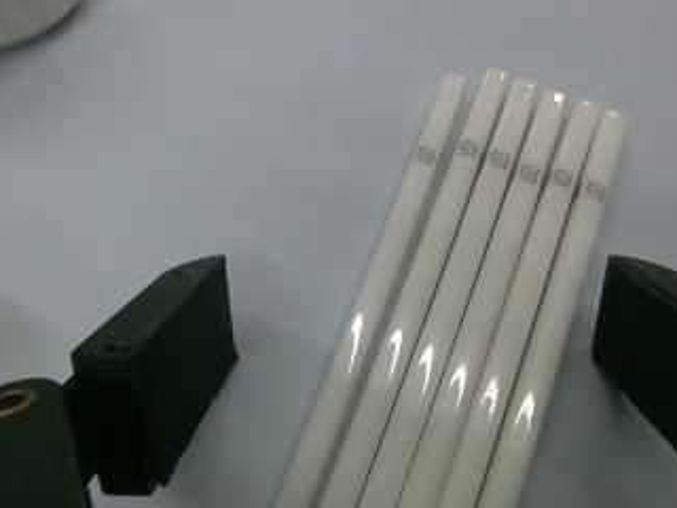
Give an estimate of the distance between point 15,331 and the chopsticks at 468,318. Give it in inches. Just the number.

4.0

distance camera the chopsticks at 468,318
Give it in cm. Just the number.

9.7

